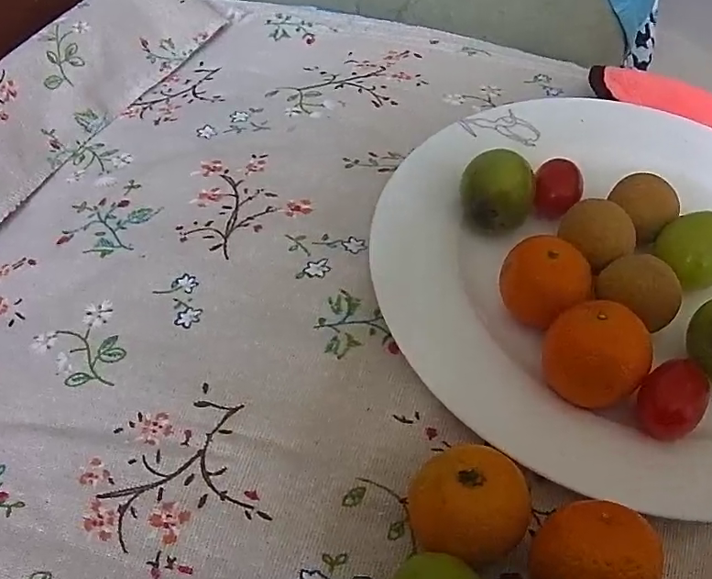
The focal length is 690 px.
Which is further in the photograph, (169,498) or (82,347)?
(82,347)

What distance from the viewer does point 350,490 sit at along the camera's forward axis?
0.184 m

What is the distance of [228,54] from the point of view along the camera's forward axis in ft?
1.182

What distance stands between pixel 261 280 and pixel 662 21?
1.307m

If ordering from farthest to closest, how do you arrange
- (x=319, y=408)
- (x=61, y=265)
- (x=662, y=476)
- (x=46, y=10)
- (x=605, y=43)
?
(x=605, y=43) > (x=46, y=10) > (x=61, y=265) > (x=319, y=408) > (x=662, y=476)

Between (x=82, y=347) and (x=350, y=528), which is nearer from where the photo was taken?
(x=350, y=528)

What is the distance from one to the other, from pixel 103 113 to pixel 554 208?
21.9cm

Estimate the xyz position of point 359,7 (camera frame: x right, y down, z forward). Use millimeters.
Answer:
(-2, -172, 392)

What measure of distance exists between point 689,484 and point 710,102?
0.718 ft

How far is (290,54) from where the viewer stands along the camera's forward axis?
1.184ft

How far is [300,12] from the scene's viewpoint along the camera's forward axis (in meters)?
0.383

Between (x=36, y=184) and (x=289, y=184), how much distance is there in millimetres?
117

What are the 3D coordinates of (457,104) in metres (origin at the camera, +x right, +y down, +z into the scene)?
(0.049, -0.094, 0.335)

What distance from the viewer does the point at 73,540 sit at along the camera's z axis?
17.3 centimetres

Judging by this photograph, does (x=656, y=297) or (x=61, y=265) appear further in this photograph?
(x=61, y=265)

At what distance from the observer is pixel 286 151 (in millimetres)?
294

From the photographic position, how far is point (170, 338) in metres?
0.220

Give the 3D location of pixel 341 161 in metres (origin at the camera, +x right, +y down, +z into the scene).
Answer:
(-0.007, -0.055, 0.290)

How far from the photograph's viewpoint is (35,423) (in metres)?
0.198

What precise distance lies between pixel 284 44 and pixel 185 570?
28.7cm

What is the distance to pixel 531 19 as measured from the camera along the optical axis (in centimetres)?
36.3

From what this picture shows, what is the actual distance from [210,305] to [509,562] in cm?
12.9

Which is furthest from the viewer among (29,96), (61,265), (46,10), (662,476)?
(46,10)
